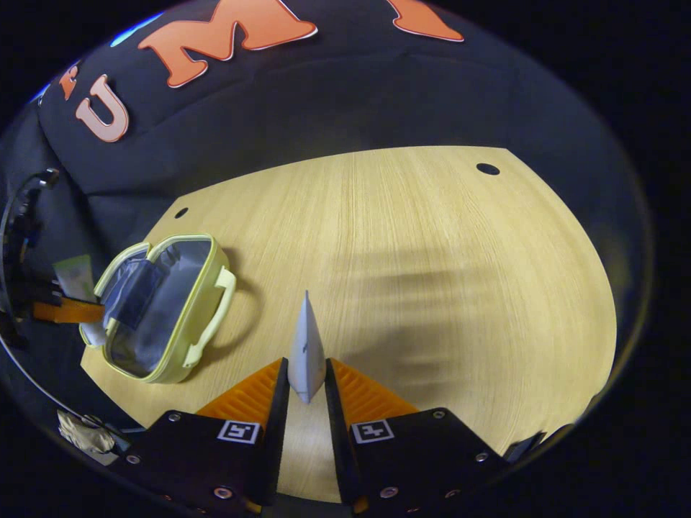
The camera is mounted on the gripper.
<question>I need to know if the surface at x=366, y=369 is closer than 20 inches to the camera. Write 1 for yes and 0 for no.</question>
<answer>1</answer>
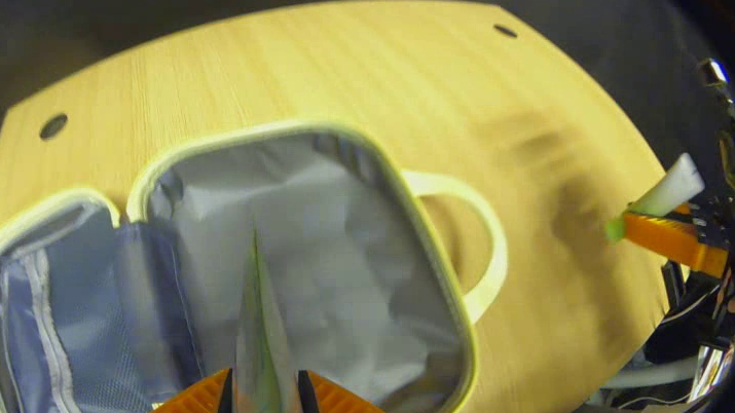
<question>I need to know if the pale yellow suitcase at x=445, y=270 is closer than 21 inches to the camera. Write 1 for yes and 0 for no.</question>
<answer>1</answer>
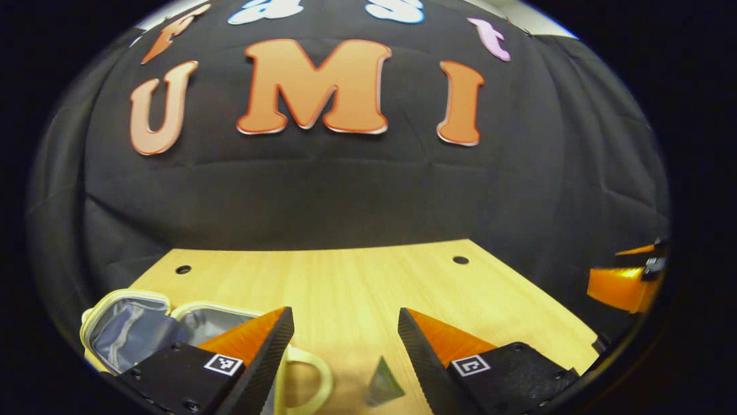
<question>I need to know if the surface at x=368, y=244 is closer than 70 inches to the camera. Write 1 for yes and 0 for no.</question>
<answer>1</answer>
